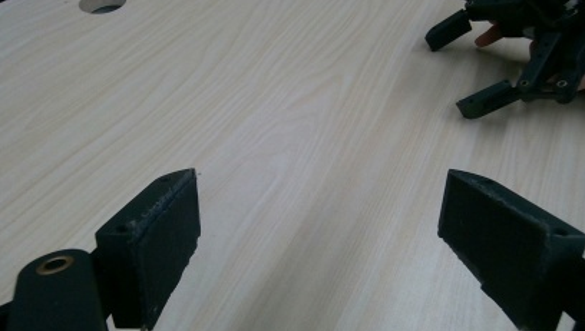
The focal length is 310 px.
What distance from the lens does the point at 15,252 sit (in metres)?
0.190

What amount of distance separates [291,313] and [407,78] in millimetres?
237

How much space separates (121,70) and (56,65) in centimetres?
6.1

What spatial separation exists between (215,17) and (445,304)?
1.107 ft

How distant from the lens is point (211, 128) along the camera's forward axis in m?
0.252

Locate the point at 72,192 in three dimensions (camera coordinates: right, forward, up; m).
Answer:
(-0.153, 0.214, -0.019)

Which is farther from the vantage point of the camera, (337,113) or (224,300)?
(337,113)

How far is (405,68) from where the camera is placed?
308mm

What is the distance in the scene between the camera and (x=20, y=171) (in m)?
0.222

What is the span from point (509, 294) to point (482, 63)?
316mm

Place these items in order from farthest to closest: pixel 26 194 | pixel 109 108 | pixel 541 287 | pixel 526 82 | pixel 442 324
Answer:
pixel 109 108 > pixel 526 82 > pixel 26 194 > pixel 442 324 > pixel 541 287

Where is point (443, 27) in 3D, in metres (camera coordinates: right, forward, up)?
(0.149, 0.304, 0.135)

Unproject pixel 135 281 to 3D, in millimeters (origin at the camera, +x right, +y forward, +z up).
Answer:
(-33, 64, -24)

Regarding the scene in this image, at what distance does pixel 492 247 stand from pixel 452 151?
19.7 centimetres

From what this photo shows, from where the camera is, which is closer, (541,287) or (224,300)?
(541,287)

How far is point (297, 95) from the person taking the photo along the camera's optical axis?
0.912ft

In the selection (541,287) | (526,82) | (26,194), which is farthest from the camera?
(526,82)

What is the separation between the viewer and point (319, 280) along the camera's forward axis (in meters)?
0.191

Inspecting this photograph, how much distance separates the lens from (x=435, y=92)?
0.955 feet

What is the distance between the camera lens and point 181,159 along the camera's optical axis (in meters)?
0.233

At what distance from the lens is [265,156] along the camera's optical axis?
0.239 m

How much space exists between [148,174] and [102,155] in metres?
0.041
